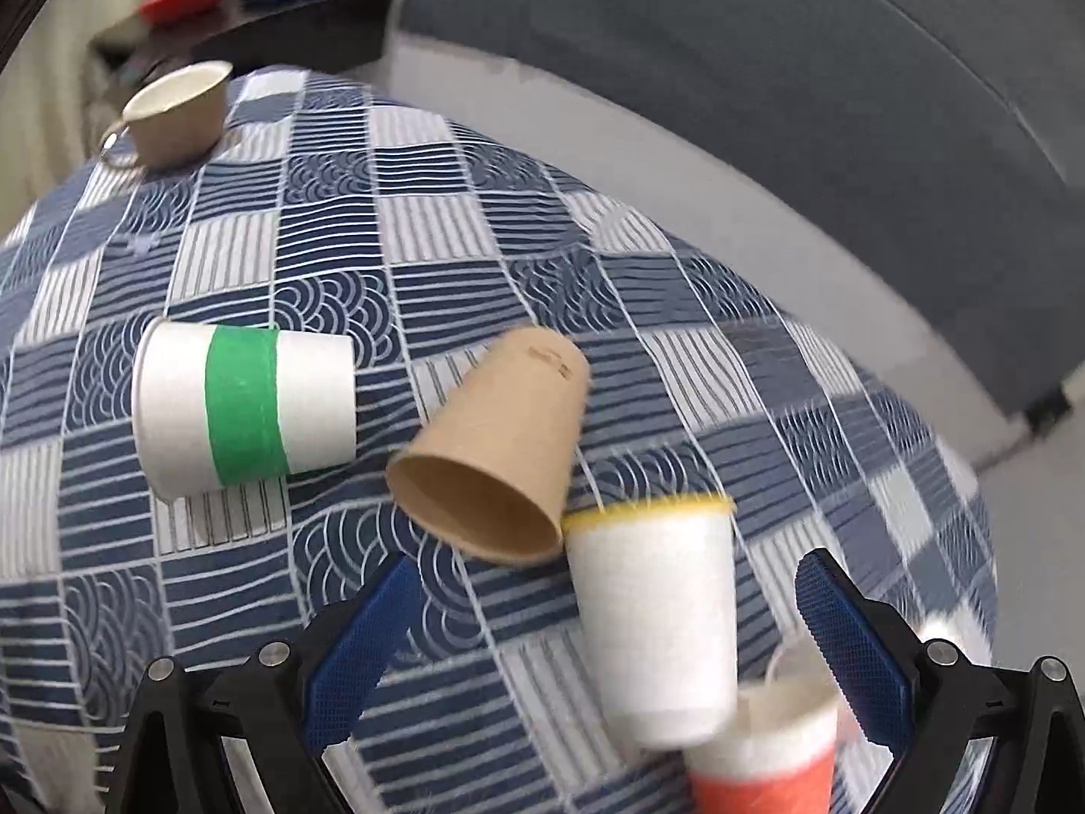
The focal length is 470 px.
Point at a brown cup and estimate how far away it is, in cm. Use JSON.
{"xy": [498, 451], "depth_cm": 15.4}
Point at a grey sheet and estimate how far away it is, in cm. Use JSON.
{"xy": [756, 71], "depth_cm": 39.3}
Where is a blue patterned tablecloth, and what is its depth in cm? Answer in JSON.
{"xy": [452, 239], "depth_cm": 27.9}
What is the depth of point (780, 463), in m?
0.292
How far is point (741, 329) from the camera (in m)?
0.344
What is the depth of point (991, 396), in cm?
54.2
